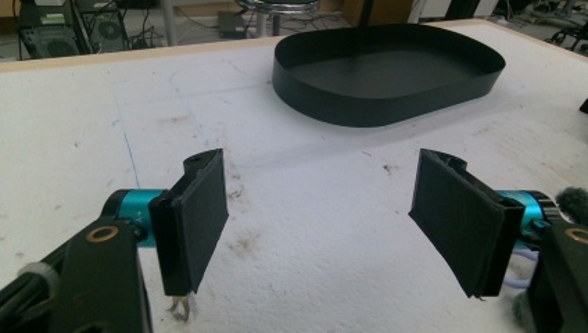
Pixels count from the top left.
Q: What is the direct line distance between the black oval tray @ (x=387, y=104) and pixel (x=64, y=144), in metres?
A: about 0.257 m
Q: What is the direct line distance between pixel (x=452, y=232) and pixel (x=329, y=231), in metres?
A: about 0.108 m
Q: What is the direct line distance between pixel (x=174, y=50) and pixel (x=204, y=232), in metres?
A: about 0.328 m
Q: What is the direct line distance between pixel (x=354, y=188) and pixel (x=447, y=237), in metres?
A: about 0.130 m
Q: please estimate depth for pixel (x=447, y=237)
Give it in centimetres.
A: about 8.6 cm
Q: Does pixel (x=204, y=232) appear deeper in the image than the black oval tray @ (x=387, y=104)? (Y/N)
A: N
